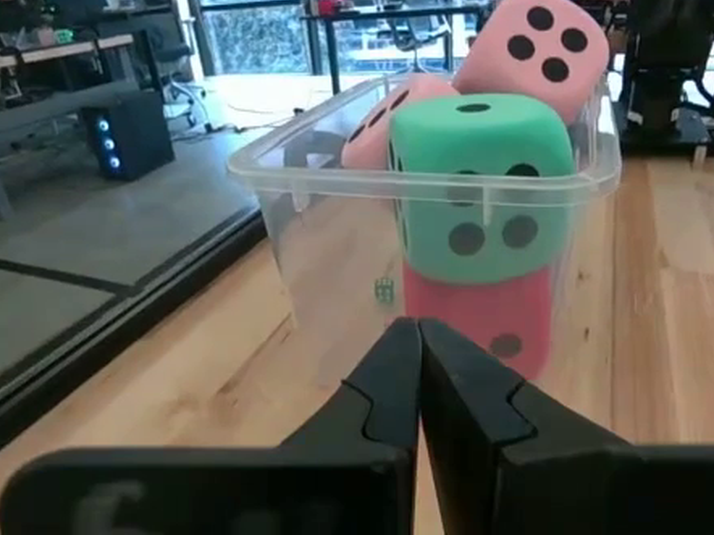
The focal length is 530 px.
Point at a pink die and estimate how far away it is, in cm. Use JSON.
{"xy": [540, 50], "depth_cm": 31.9}
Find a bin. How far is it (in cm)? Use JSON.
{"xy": [335, 209], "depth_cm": 25.5}
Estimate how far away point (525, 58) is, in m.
0.317
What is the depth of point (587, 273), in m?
0.421
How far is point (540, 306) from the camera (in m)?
0.277
